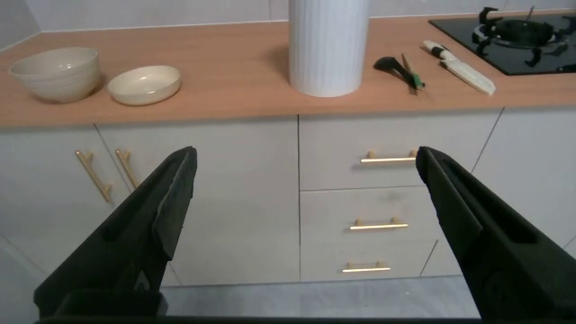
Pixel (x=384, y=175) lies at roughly 67.4 centimetres from the camera.
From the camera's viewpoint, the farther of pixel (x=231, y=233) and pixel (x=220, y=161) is pixel (x=231, y=233).
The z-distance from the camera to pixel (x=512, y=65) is 60.8 centimetres.
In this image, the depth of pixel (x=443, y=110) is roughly 55.2 centimetres.
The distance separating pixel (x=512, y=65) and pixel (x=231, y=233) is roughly 77.6 centimetres.
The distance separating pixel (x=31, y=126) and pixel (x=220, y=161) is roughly 34.8 centimetres.
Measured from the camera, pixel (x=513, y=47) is 68.1 centimetres away.
